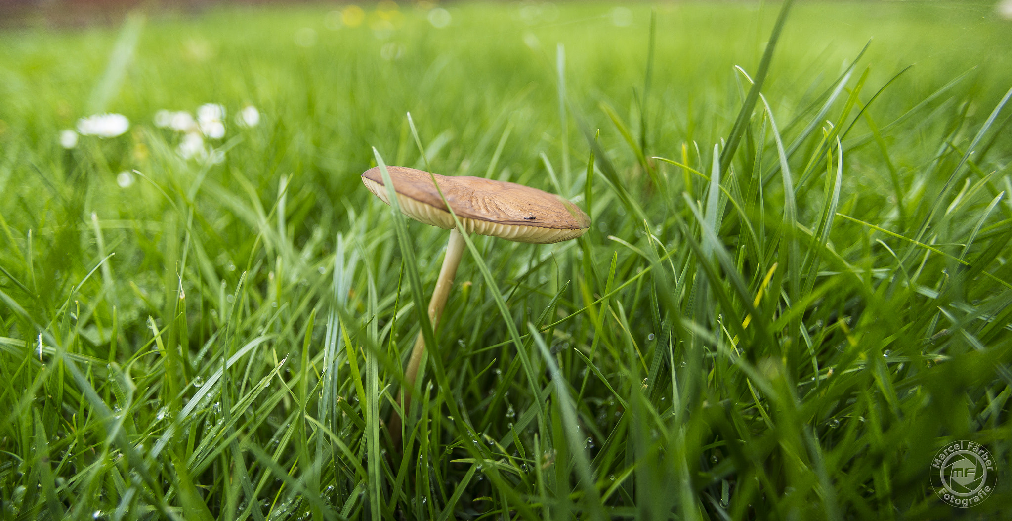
> How far does the mushroom stem at (434, 317) sit from the mushroom at (474, 219) (mm)?
42 mm
> How far back from the lens is the spot at (152, 414) (mm)?
129 mm
> depth from camera for the mushroom stem
In mm, please.
144 mm
